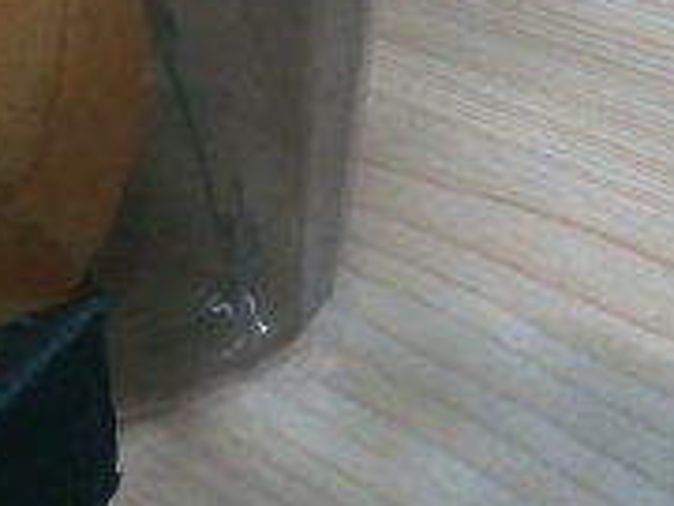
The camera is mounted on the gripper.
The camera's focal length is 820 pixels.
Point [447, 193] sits 6.3 in from the camera.
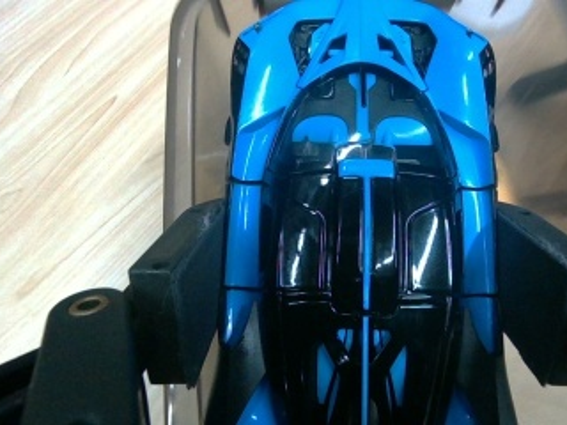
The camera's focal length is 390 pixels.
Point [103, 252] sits 10.4 in from the camera.
